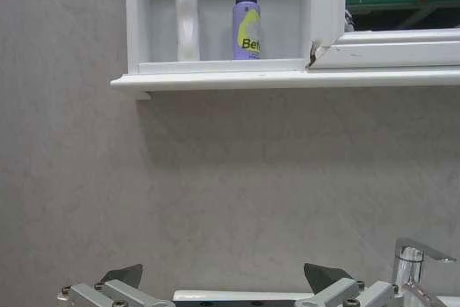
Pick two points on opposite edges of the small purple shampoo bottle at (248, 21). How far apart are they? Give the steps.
True size: about 4.1 cm
Edge pixels: (233, 21), (259, 21)
Size in the image = 259 - 233 = 26 px
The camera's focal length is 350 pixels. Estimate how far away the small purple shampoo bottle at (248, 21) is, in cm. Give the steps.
Distance = focal length * true size / size in the image = 350 * 4.1 / 26 = 55.2 cm
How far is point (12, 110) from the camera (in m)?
0.659
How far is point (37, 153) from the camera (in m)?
0.665
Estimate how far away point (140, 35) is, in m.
0.538
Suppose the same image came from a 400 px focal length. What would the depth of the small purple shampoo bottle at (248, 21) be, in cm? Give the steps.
Distance = focal length * true size / size in the image = 400 * 4.1 / 26 = 63.1 cm
